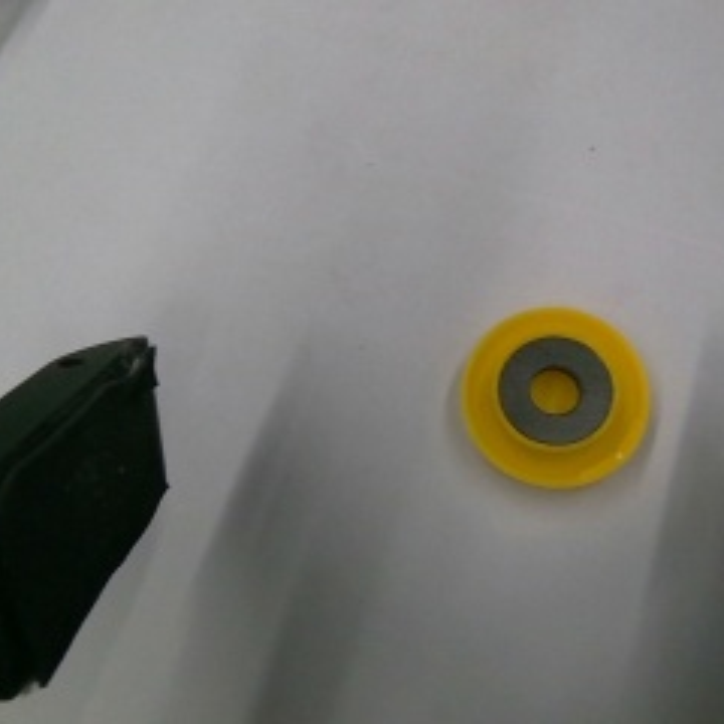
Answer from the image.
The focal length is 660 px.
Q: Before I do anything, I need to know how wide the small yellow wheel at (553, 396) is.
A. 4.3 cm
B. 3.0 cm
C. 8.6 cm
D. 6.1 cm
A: B. 3.0 cm
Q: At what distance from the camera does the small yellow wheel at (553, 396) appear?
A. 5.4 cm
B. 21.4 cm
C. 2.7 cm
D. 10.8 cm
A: D. 10.8 cm
